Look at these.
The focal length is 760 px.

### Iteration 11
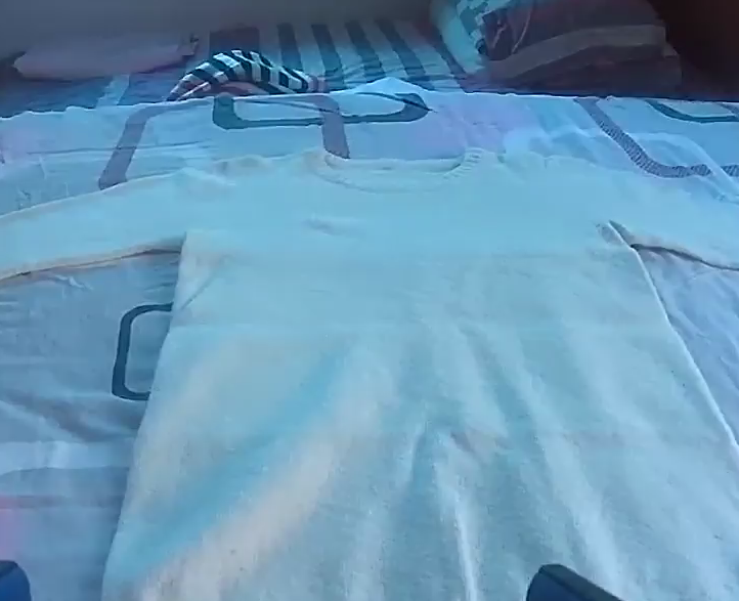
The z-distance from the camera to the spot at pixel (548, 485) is forty centimetres.
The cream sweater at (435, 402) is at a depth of forty-six centimetres.
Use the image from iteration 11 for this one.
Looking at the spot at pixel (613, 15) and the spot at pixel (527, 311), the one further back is the spot at pixel (613, 15).

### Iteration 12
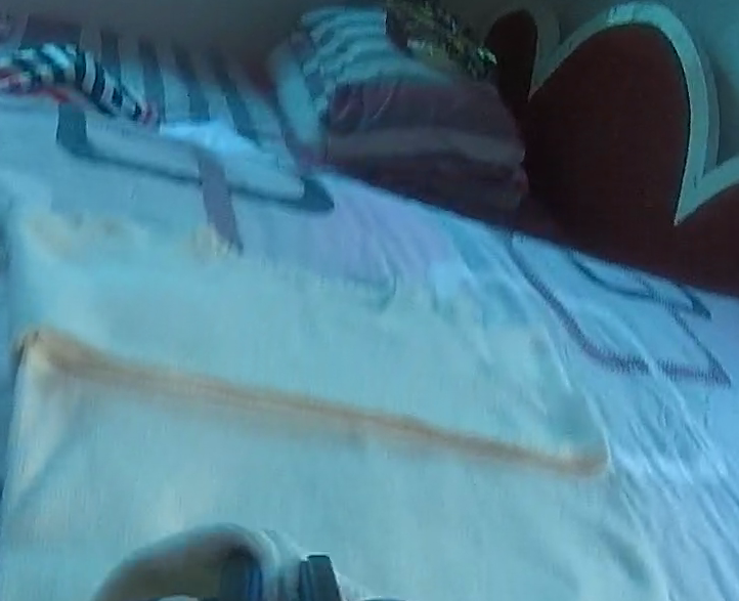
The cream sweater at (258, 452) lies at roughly thirty-six centimetres from the camera.
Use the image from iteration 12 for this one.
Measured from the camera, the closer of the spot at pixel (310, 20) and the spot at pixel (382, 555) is the spot at pixel (382, 555).
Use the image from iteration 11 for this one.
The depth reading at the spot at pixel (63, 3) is two hundred eleven centimetres.
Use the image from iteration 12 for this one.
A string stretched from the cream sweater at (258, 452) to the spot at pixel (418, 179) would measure one hundred thirty-six centimetres.
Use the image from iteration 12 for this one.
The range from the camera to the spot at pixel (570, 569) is thirty-eight centimetres.
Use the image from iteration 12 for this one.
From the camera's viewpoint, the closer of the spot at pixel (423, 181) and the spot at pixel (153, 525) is the spot at pixel (153, 525).
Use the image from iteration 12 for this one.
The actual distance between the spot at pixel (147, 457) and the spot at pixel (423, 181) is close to one hundred forty centimetres.
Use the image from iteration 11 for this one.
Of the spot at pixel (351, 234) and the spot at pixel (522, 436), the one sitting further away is the spot at pixel (351, 234).
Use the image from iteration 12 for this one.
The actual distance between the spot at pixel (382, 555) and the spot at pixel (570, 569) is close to twelve centimetres.
